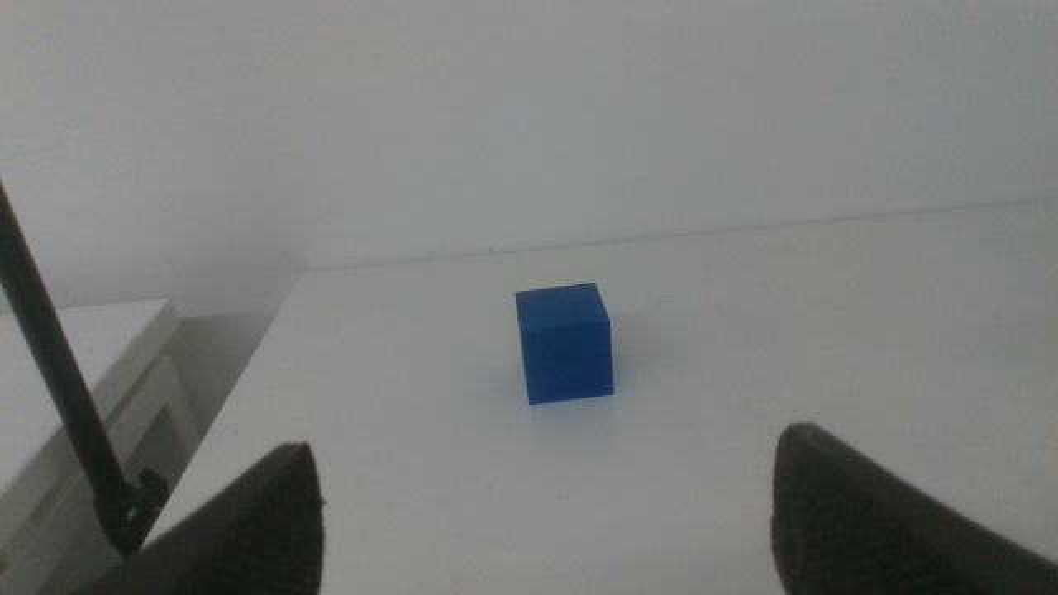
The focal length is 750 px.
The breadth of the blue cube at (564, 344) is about 5.1 centimetres.
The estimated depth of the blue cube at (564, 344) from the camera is 41.9 centimetres.
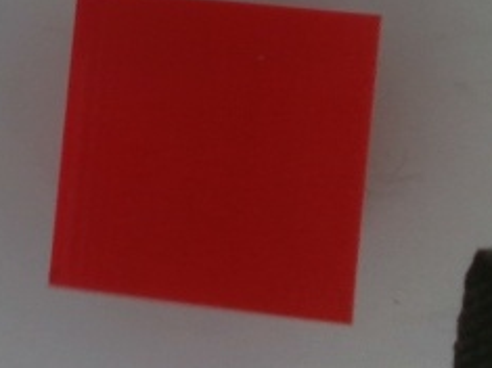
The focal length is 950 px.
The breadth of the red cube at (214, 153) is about 5.0 centimetres.
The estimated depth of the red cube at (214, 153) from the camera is 15.5 centimetres.
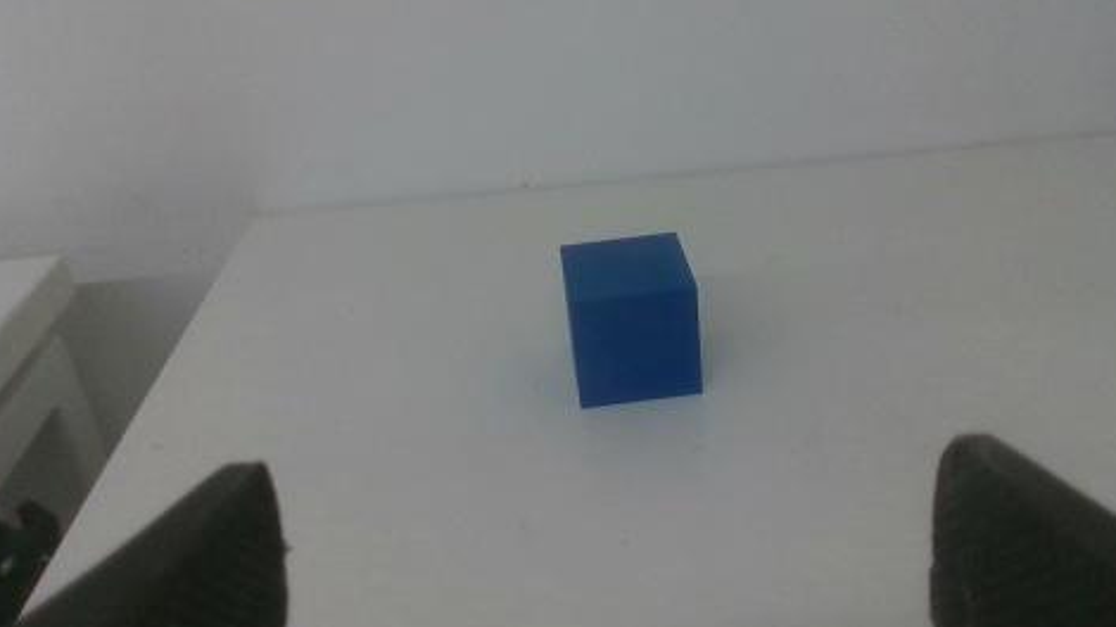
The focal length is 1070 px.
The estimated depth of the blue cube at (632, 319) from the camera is 41.8 centimetres.
